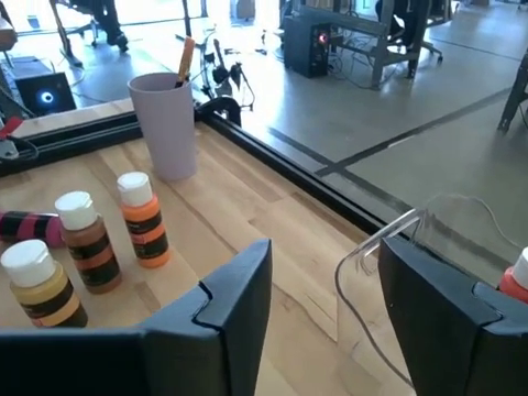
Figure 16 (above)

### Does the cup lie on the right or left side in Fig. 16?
Left

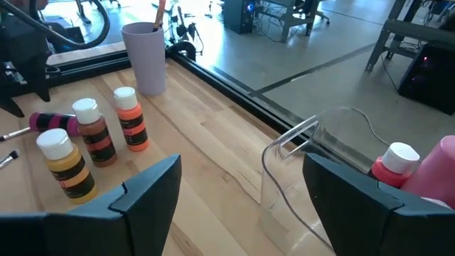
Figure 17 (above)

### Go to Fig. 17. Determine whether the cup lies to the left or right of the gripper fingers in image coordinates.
Left

